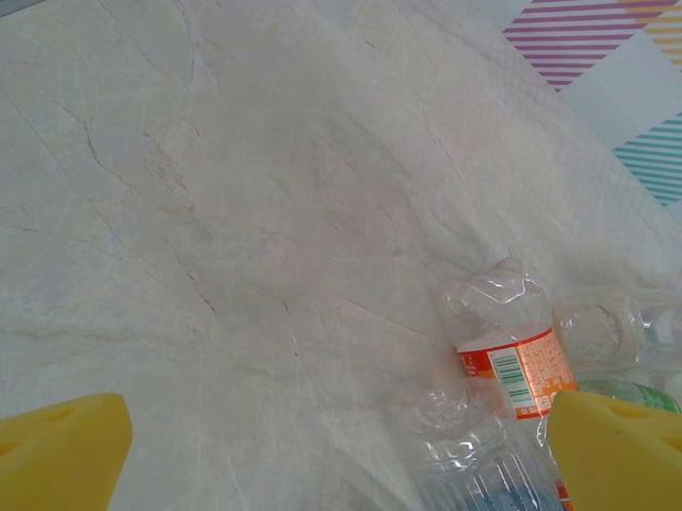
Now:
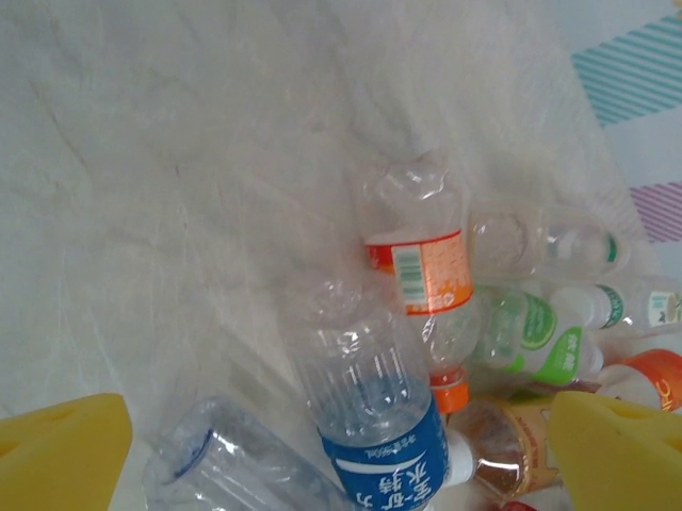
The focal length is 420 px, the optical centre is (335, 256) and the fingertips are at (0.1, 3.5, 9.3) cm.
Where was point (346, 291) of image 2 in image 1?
[451, 400]
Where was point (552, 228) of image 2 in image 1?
[644, 313]
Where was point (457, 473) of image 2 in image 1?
out of view
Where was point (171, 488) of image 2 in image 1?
out of view
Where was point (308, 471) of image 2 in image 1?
out of view
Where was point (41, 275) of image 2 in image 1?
[183, 411]
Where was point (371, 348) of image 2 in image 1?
[490, 457]
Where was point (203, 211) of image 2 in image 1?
[310, 339]
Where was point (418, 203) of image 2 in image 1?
[504, 308]
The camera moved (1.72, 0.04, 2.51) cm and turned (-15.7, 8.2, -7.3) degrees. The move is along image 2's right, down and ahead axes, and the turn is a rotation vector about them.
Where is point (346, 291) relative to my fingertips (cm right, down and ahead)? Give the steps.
In image 1: (451, 400)
Lens distortion: small
Corrected for the turn = (451, 400) rotated by (15.7, -8.2, 7.3) degrees = (373, 286)
Shift in x = 373 - 346 = 27 px
Pixels from centre = 373 - 335 = 38 px
Depth = (focal length × move right - pixels from centre × move ahead) / shift = (420 × 1.72 - 38 × 2.51) / 27 = (722.4 - 95.38) / 27 = 627.02 / 27 = 23.2 cm
Right of the camera = (x - centre x) × depth / focal length = (346 - 335) × 23.2 / 420 = 0.6 cm
Down from the camera = (y - centre y) × depth / focal length = (291 - 256) × 23.2 / 420 = 1.9 cm
From the fingertips = (right, down, depth) - fingertips = (0.6, 1.9, 23.2) - (0.1, 3.5, 9.3) = (0.5, -1.6, 13.9) cm
If I closed now, would that point be between the fingertips? no
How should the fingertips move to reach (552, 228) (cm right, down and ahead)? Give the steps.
In image 1: (644, 313)
Lens distortion: small
Corrected for the turn = (644, 313) rotated by (15.7, -8.2, 7.3) degrees = (555, 229)
Shift in x = 555 - 552 = 3 px, too small to triangulate
Depth ≈ 29.1 cm
Right of the camera ≈ 15.2 cm
Down from the camera ≈ -2.0 cm
From the fingertips = (right, down, depth) - fingertips = (15.2, -2.0, 29.1) - (0.1, 3.5, 9.3) = (15.1, -5.5, 19.8) cm
If I closed now, would that point be between the fingertips? no
